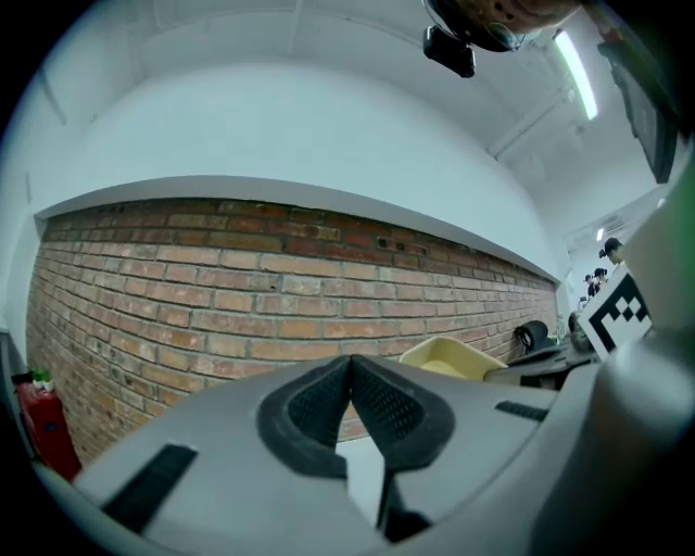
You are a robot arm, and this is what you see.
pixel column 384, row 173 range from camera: 455 mm.
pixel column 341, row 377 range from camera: 94 mm.
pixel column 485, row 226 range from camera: 599 mm.
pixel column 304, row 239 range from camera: 469 mm.
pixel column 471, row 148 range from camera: 961 mm.
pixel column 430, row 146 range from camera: 647 mm.
